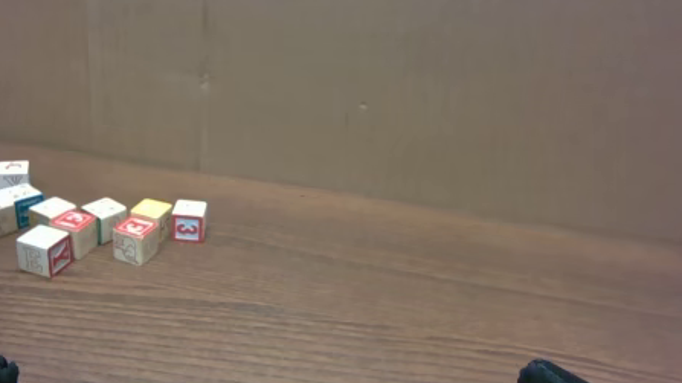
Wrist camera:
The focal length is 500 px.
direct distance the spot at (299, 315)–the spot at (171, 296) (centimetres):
10.5
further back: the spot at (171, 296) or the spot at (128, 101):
spot at (128, 101)
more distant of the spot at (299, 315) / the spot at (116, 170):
spot at (116, 170)
